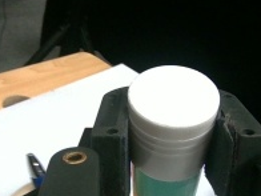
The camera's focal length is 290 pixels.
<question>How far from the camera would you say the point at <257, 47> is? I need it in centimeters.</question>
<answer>It's 107.0cm away.</answer>
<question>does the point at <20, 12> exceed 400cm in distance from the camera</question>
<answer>No</answer>
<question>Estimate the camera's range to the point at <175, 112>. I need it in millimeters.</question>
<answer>Roughly 85mm from the viewpoint.</answer>
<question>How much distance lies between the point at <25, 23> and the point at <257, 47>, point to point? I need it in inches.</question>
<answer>Straight line: 65.1in.</answer>
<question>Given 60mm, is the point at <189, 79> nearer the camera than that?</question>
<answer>No</answer>
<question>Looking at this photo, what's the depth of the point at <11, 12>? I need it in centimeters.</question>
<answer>About 217.3cm from the camera.</answer>
